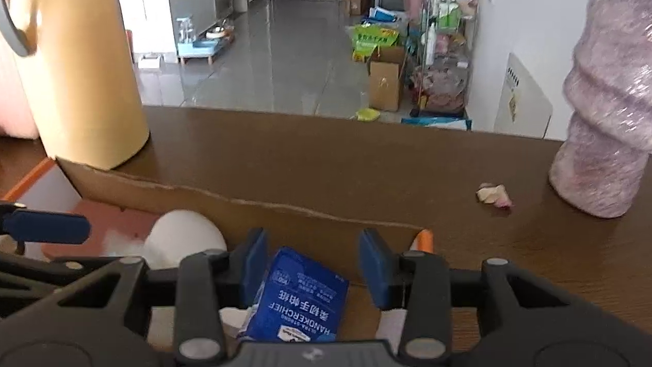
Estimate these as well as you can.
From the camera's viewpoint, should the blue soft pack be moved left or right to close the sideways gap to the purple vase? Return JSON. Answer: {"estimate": "right"}
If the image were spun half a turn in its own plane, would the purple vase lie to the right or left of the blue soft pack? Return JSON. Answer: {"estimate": "left"}
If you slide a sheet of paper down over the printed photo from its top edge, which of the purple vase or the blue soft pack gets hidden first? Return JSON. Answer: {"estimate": "the purple vase"}
